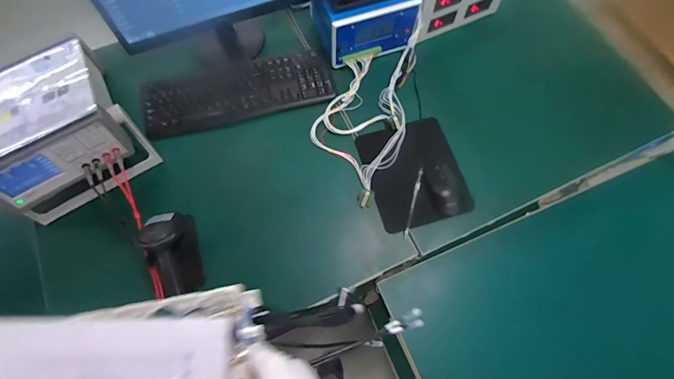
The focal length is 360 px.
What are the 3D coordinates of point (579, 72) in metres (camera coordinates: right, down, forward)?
(0.621, -0.300, 0.929)

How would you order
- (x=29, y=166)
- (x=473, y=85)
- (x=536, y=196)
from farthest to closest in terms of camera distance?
(x=473, y=85) → (x=536, y=196) → (x=29, y=166)

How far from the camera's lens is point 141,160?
0.76 m

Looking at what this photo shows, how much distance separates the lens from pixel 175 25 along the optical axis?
0.81m

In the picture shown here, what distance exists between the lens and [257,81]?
33.29 inches

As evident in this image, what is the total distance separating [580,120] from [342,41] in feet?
2.13

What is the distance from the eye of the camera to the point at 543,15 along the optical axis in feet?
3.01

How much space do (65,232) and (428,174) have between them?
2.505 ft

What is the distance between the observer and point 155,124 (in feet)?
2.64

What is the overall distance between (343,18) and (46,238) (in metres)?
0.76

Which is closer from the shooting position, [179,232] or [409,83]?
[179,232]

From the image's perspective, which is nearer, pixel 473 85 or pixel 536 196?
pixel 536 196

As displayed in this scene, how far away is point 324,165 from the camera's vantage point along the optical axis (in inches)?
31.48

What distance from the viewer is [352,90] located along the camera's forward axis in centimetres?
84.7

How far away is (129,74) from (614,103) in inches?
47.34

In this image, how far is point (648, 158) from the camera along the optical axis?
2.930 ft

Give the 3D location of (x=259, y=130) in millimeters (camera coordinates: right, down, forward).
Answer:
(-175, -133, 822)

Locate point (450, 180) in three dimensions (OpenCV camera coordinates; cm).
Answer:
(24.0, -1.8, 76.7)

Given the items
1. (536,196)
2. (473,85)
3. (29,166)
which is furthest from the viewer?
(473,85)

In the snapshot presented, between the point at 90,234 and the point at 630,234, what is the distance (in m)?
1.18

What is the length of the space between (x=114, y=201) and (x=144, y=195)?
5.5cm

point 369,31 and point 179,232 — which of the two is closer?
point 179,232

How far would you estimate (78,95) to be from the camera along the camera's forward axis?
0.66m
